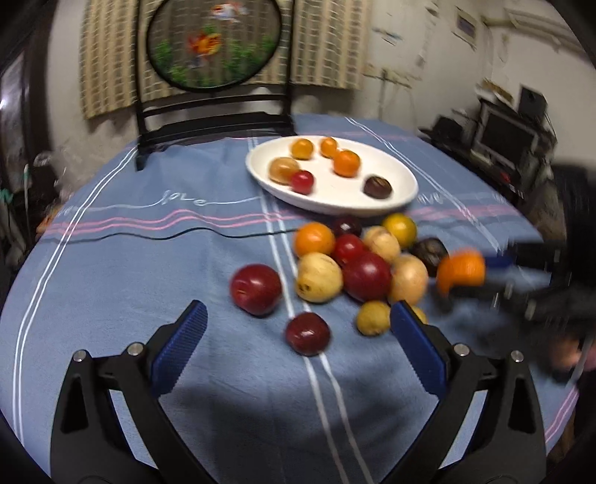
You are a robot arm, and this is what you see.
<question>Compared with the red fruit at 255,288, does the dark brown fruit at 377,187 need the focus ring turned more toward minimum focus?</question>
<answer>No.</answer>
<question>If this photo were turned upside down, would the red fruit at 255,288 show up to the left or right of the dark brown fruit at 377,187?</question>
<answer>Right.</answer>
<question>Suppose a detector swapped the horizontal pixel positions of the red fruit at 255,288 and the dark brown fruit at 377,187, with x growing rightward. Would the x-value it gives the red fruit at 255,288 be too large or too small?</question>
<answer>Too large.</answer>
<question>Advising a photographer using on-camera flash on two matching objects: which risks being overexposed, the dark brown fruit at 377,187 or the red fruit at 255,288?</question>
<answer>The red fruit.</answer>
